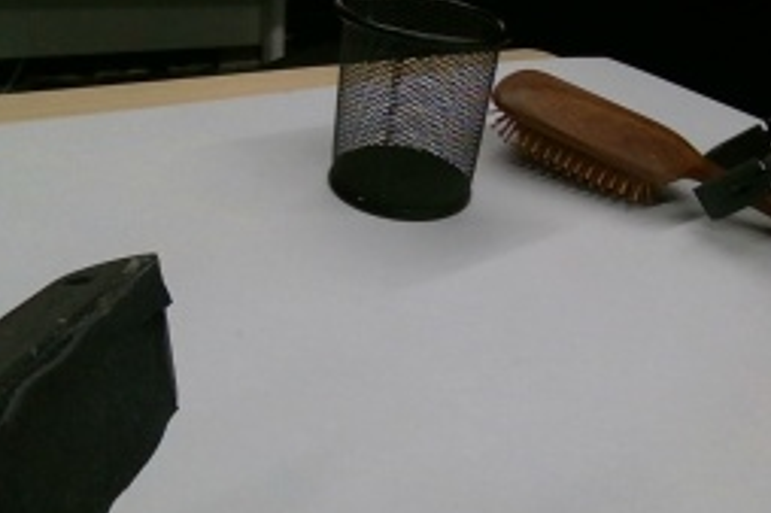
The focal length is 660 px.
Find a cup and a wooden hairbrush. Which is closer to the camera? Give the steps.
Cup: at (420, 44), depth ~ 30.0 cm
Wooden hairbrush: at (578, 135), depth ~ 39.7 cm
Depths: 30.0 < 39.7
Answer: cup
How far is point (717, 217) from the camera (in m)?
0.394
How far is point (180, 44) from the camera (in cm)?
165.9
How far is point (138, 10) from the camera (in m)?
1.553
